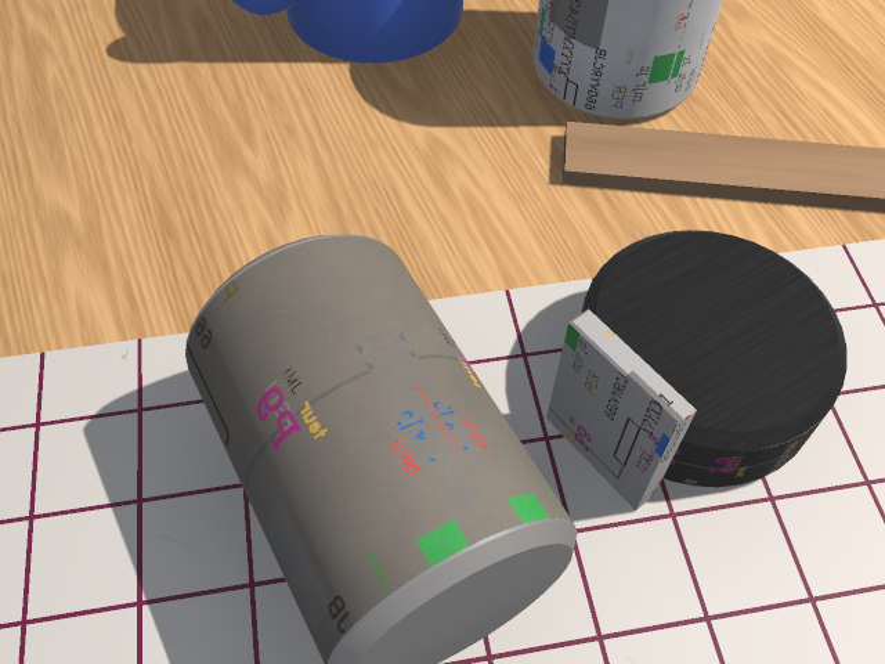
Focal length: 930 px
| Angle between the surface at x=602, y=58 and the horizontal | 90 degrees |
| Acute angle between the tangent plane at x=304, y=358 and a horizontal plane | 15 degrees |
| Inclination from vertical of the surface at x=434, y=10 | 1 degree |
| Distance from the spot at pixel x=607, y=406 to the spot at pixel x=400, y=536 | 8.7 cm |
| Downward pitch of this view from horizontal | 56 degrees |
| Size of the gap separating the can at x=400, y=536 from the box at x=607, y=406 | 2.7 cm |
